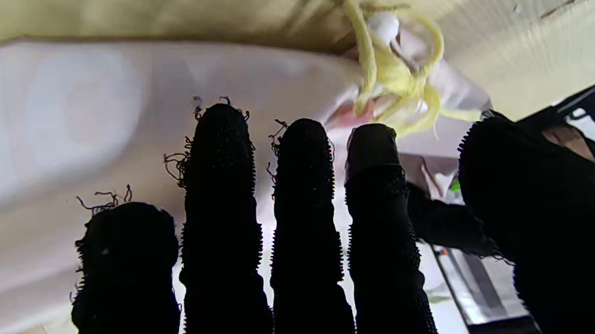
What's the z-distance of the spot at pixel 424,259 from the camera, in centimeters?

110.2cm

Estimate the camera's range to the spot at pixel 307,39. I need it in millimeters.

188mm

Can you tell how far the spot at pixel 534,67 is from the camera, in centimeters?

39.8cm

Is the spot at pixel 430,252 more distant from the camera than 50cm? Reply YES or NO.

YES

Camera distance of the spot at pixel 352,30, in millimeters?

194mm

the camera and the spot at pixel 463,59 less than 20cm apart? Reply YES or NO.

NO

